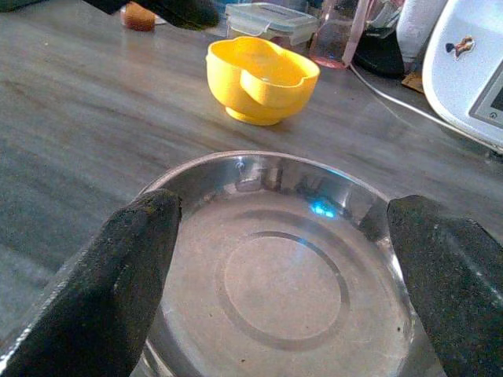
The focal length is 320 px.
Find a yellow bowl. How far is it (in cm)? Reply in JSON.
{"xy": [262, 82], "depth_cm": 25.0}
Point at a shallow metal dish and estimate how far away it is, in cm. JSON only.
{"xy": [285, 286], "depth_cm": 16.4}
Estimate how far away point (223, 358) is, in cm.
13.0
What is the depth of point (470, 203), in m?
0.277
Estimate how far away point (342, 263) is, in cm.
18.2
